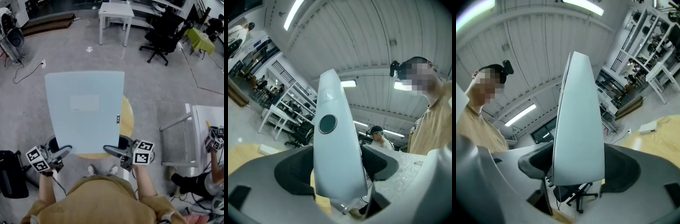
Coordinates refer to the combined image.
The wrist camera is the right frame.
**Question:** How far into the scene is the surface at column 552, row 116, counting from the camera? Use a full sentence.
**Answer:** The distance between the lens and the surface at column 552, row 116 is 4.101 meters.

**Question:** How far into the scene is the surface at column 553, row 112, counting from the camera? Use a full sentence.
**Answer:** The distance between the lens and the surface at column 553, row 112 is 4.048 meters.

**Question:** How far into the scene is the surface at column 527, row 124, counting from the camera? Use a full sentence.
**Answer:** The distance between the lens and the surface at column 527, row 124 is 3.360 meters.

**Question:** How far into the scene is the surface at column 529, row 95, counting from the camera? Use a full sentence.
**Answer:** The distance between the lens and the surface at column 529, row 95 is 2.053 meters.

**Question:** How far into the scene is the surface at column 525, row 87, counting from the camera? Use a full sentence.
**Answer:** The distance between the lens and the surface at column 525, row 87 is 1.922 meters.

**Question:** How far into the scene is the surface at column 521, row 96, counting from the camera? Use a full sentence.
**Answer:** The distance between the lens and the surface at column 521, row 96 is 2.020 meters.

